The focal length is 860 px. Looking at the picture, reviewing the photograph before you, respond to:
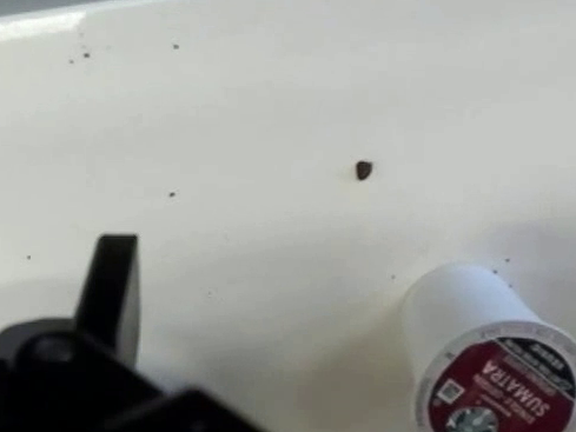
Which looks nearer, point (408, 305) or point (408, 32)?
point (408, 32)

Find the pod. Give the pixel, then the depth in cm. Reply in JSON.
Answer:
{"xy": [502, 386], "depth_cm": 24.2}

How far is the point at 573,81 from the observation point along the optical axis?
25.5 centimetres

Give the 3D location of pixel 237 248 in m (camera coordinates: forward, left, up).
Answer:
(0.267, 0.016, -0.010)

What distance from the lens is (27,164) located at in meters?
0.249

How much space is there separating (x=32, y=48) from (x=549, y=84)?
0.147 m

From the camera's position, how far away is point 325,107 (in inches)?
9.87

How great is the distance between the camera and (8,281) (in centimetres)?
26.5

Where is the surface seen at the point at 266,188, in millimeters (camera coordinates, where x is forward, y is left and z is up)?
(260, 7, 8)

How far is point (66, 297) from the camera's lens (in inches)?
10.59

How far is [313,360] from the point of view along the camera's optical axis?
0.288 metres

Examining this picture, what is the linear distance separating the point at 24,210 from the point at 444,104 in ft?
0.421

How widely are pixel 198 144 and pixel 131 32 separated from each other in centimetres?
3.8

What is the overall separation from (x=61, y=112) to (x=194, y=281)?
68 millimetres

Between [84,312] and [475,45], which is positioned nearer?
[84,312]

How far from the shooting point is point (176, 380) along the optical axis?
0.286 meters

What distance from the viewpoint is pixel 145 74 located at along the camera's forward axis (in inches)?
9.49

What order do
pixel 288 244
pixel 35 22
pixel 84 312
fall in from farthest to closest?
pixel 288 244, pixel 35 22, pixel 84 312
